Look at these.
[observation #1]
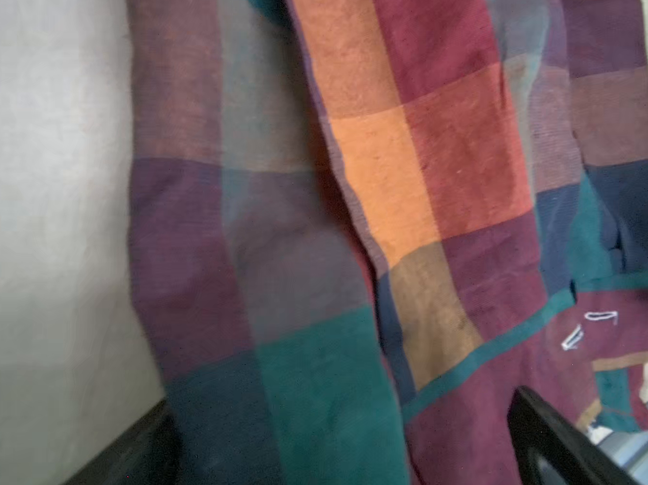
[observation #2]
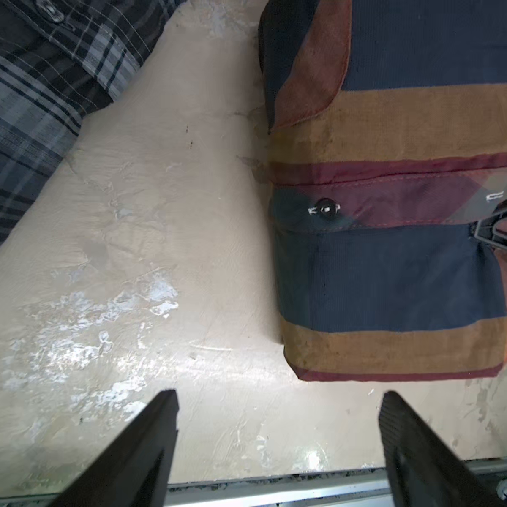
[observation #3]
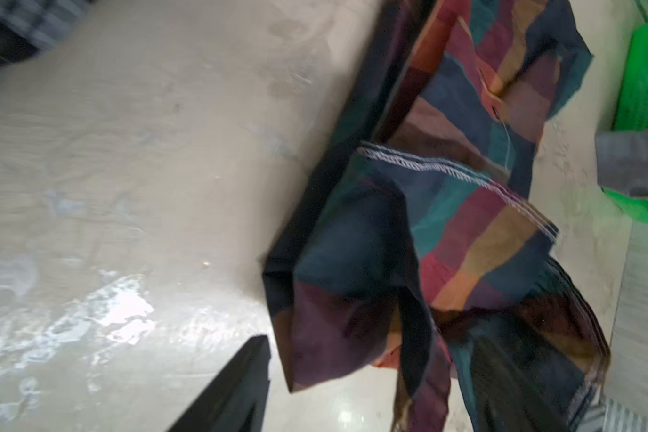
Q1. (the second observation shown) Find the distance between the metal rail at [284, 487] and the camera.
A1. 0.282 m

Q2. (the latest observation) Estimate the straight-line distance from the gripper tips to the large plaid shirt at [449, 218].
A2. 0.166 m

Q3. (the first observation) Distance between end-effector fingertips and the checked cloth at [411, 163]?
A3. 0.077 m

